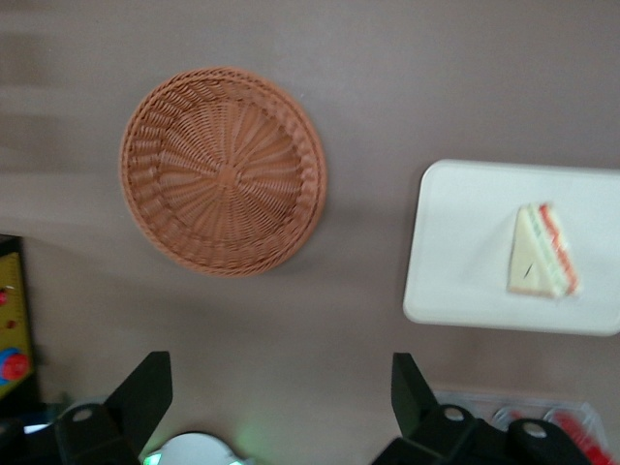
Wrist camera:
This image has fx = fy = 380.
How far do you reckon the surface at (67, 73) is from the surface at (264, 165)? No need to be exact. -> Around 315 mm.
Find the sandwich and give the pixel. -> (545, 252)
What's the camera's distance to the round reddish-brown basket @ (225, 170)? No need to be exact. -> Around 561 mm.
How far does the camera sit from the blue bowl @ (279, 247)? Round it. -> Blue bowl not found.
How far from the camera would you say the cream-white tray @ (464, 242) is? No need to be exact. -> Around 594 mm.
